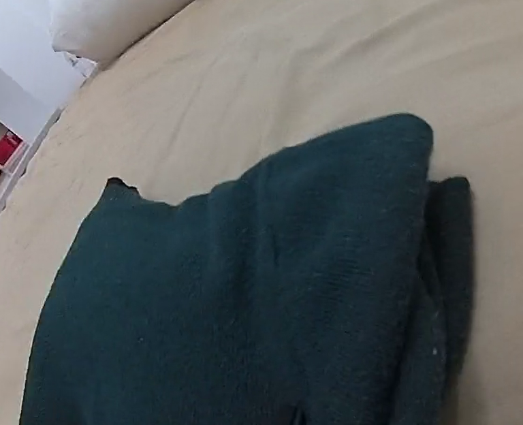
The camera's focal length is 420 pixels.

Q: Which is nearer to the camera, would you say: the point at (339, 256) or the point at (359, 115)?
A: point at (339, 256)
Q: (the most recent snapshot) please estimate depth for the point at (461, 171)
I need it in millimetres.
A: 166
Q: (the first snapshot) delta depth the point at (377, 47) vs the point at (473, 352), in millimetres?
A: 171
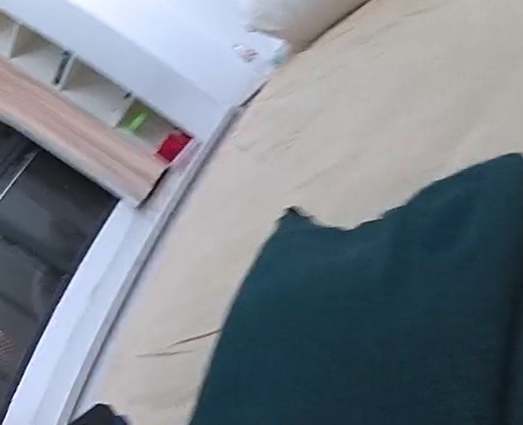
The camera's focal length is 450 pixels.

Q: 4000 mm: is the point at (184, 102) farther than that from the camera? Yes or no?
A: no
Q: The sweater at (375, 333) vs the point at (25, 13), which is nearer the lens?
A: sweater at (375, 333)
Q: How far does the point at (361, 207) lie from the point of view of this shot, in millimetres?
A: 418
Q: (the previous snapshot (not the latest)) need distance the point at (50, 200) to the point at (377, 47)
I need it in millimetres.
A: 557
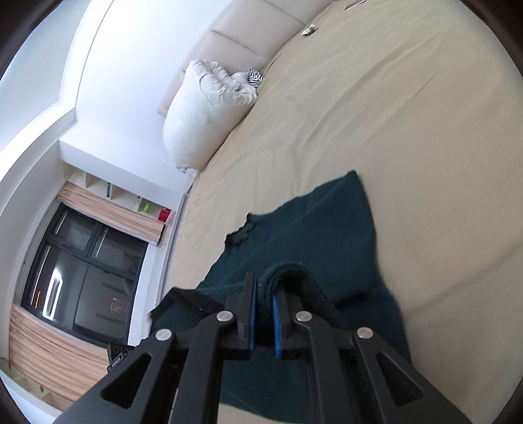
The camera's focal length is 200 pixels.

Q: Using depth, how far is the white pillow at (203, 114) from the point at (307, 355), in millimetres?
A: 1140
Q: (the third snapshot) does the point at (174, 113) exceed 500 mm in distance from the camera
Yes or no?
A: yes
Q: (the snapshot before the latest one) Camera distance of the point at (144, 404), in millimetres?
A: 550
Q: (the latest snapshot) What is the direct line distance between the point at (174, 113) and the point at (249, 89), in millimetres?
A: 486
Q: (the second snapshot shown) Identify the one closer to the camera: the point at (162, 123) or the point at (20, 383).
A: point at (20, 383)
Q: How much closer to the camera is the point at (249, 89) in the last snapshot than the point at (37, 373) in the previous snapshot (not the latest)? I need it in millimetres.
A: 987
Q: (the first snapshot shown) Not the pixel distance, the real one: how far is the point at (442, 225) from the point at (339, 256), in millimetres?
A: 47
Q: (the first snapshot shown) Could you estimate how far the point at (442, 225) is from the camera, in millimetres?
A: 146
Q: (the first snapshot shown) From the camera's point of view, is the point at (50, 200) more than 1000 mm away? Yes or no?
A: no
